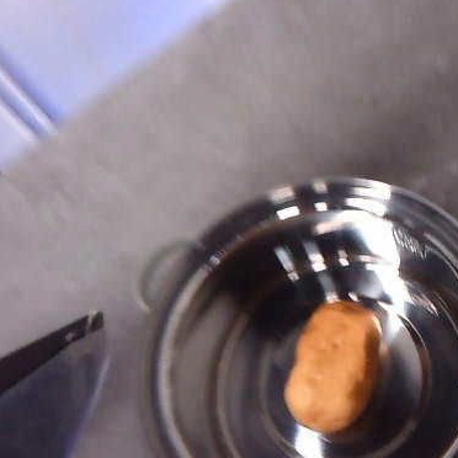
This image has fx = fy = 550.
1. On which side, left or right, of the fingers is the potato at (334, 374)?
Right!
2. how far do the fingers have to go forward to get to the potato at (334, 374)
The potato at (334, 374) is 18.5 cm ahead.
